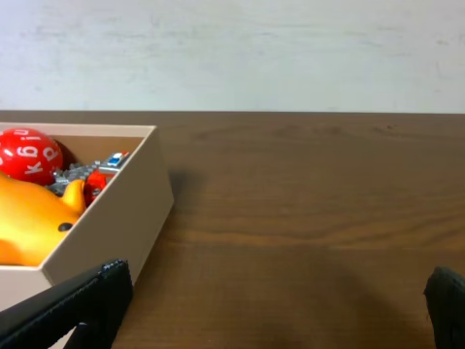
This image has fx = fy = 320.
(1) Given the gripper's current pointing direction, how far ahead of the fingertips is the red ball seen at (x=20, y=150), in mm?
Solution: I'd say 210 mm.
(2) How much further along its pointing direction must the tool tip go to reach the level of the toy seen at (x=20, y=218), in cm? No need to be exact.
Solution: 13 cm.
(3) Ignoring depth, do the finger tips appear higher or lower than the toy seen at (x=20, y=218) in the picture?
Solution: In the picture, the finger tips appear lower than the toy seen at (x=20, y=218).
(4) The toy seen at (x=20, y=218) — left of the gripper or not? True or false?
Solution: true
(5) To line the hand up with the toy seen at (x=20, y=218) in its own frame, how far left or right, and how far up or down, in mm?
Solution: Aligning the claw with the toy seen at (x=20, y=218) in the gripper frame takes 201 mm to the left and 63 mm down.
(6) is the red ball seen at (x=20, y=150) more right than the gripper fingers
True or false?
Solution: false
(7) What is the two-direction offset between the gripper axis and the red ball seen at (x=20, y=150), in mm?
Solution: The gripper should go 249 mm to the left and 35 mm down.
